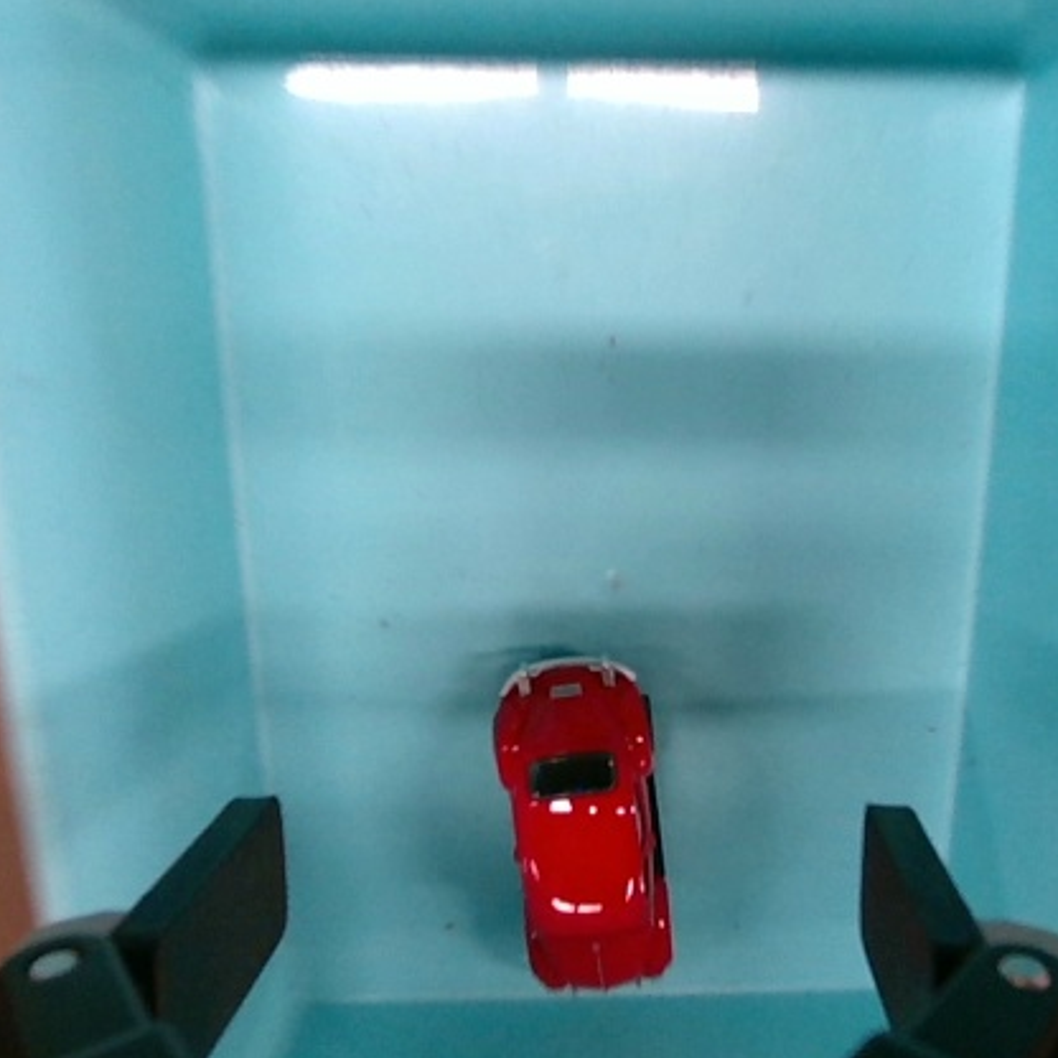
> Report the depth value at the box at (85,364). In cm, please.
I'd estimate 21.0 cm.
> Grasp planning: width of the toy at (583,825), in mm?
Around 40 mm across.
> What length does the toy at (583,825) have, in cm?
Approximately 9.5 cm.
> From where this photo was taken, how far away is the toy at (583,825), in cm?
It's about 26.6 cm away.
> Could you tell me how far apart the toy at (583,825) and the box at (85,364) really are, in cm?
About 16.7 cm.
